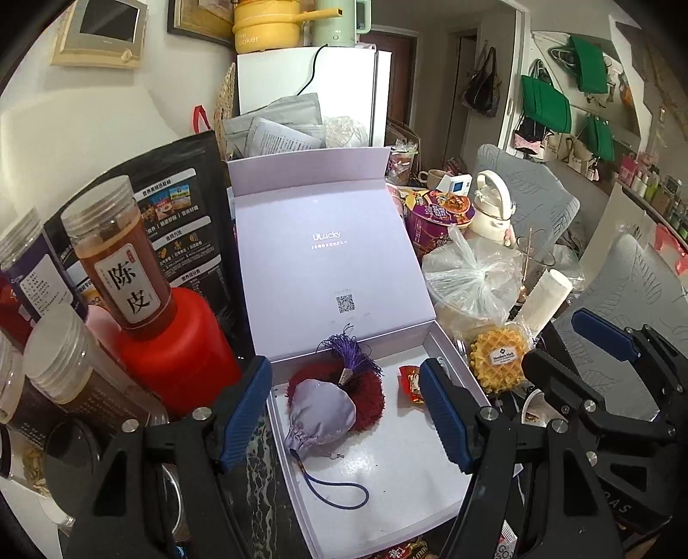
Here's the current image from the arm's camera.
Query: From the camera, how far is the surface at x=359, y=406? Reply in plain English.
Result: Around 248 millimeters.
Query: From the camera, how far is the surface at x=509, y=288? Reply in plain English.
Result: Around 313 millimeters.
Query: From the camera, how far is the surface at x=517, y=152? Reply in plain English.
Result: Around 1397 millimeters.
Query: From the camera, how far is the surface at x=522, y=413? Reply in plain English.
Result: Around 228 millimeters.
Query: From the camera, how far is the surface at x=261, y=431? Reply in plain English.
Result: Around 267 millimeters.
Query: From the camera, how far is the surface at x=443, y=80? Reply in plain English.
Result: Around 2155 millimeters.
Query: How far away from the viewer does the surface at x=206, y=367 sit? Reply in plain English.
Result: Maybe 200 millimeters.
